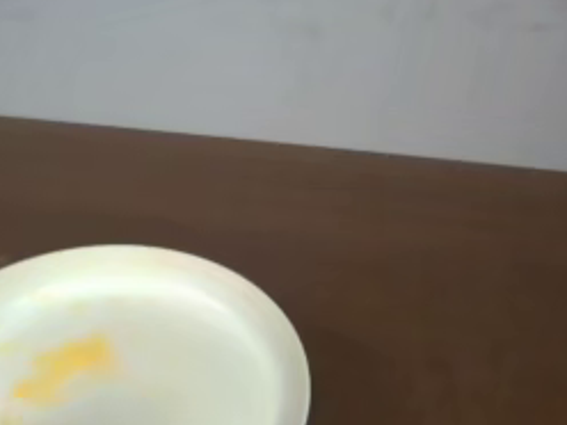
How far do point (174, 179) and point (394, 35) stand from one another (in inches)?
7.93

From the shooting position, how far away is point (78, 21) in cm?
60.8

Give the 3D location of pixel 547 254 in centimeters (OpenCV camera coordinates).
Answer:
(17.0, 2.8, 49.2)

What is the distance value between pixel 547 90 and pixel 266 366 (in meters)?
0.354

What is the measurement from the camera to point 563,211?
54.7 centimetres

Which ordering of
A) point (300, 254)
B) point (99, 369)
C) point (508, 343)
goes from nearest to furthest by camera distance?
point (99, 369), point (508, 343), point (300, 254)

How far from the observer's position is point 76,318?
1.226ft

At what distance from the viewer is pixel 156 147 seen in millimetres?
611

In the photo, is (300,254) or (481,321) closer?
(481,321)

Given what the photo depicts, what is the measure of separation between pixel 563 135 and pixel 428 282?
8.60 inches

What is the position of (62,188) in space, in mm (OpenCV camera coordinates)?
(-163, -18, 539)

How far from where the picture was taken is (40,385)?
0.345 metres

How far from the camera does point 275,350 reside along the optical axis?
13.85 inches

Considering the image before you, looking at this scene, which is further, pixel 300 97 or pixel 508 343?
pixel 300 97

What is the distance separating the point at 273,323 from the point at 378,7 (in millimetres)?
306

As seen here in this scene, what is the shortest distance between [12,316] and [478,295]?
0.263m

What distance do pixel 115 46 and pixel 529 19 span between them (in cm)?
32.6

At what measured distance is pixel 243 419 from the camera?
1.074 feet

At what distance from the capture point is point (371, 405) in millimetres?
356

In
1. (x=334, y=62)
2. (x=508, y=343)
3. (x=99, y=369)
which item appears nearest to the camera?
(x=99, y=369)

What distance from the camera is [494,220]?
53.1 cm

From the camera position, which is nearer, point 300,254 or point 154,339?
point 154,339

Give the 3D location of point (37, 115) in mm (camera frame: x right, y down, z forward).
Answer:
(-221, -87, 654)
